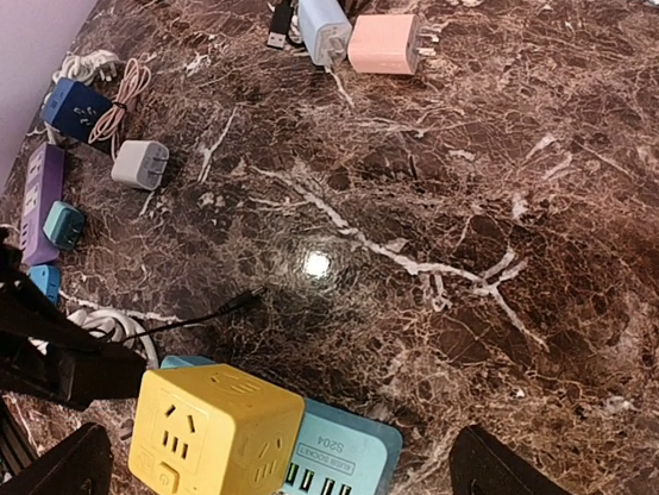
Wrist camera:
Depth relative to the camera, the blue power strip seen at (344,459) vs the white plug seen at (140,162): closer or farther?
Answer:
Closer
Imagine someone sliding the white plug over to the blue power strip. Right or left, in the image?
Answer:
Right
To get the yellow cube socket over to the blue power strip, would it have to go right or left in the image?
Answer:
Right
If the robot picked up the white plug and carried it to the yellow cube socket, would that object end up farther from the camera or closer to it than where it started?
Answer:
Closer
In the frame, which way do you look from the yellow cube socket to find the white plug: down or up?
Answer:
Up
